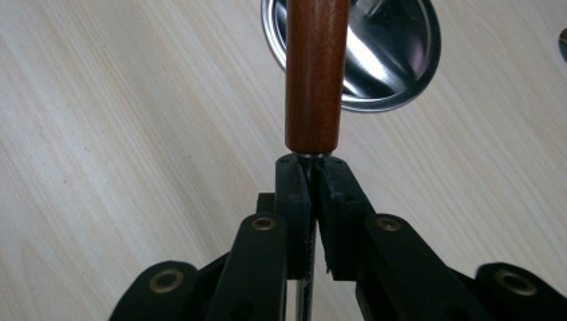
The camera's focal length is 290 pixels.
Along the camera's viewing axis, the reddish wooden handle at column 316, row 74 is 8 cm out.
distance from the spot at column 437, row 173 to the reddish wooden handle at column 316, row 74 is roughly 17 cm
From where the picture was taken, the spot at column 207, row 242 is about 17 cm away.
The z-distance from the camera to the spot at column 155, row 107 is 18 cm.
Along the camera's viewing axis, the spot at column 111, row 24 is 19 cm out.
